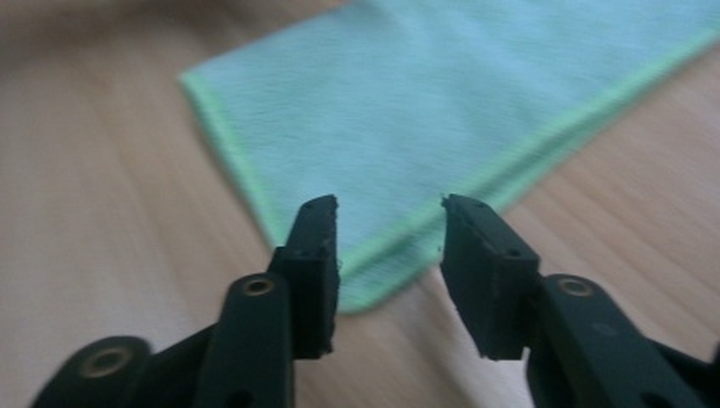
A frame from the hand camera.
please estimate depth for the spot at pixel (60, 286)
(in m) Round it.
Depth: 0.14 meters.
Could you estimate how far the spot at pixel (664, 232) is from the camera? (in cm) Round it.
13 centimeters, roughly.
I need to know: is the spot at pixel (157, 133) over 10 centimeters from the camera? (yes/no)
Yes.
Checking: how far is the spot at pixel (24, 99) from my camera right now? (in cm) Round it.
I'd say 20 centimeters.
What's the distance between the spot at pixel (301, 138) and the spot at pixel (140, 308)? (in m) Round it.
Looks like 0.09 meters.
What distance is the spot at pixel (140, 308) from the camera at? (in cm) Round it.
14 centimeters, roughly.
